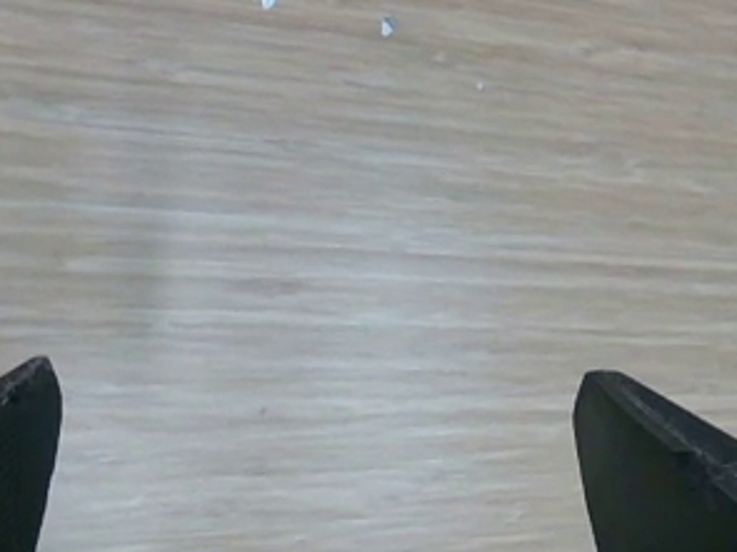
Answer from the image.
How far does the camera sit from the point at (121,33)? Use a full sentence. -> From the lens, the point at (121,33) is about 0.333 m away.
Depth to the point at (465,68), please. Use a full sentence. -> Measured from the camera, the point at (465,68) is 0.385 m away.
What's the straight distance from the point at (538,335) over to the point at (361,113)? Reply in plain English. -> Straight-line distance, the point at (538,335) to the point at (361,113): 0.119 m.
